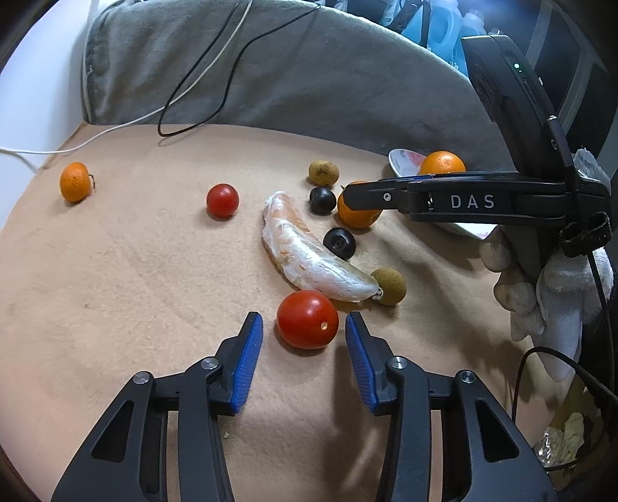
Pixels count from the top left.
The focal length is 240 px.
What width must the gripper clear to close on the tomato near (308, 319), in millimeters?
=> 30
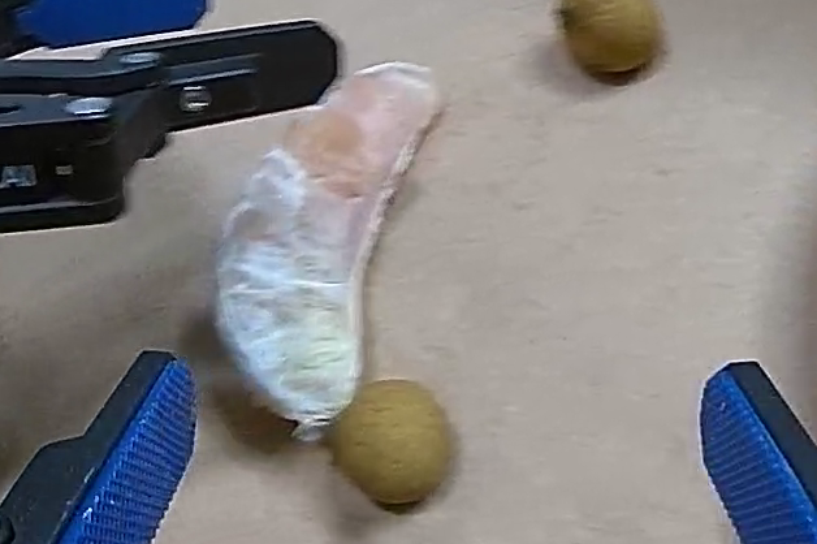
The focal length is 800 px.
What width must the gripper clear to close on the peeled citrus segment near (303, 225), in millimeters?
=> 36
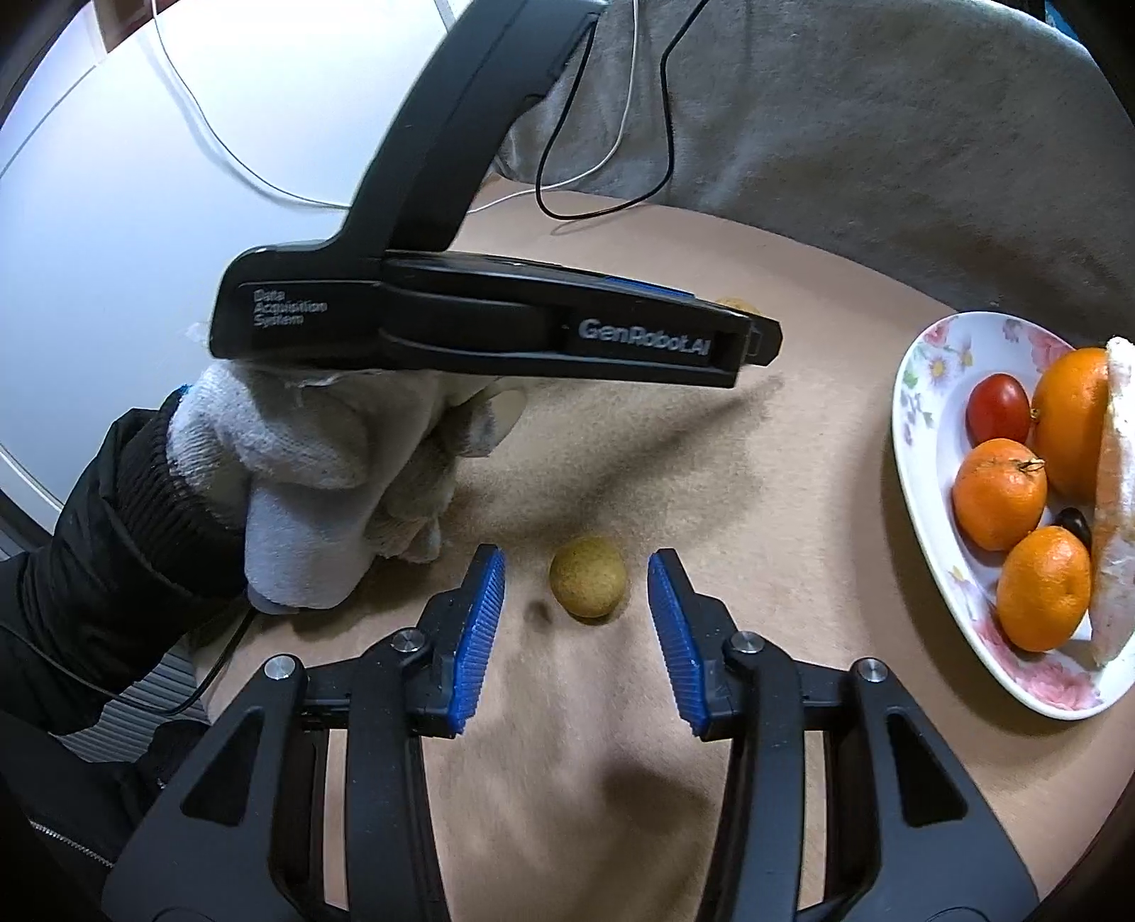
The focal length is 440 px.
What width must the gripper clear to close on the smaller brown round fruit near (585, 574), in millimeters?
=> 24
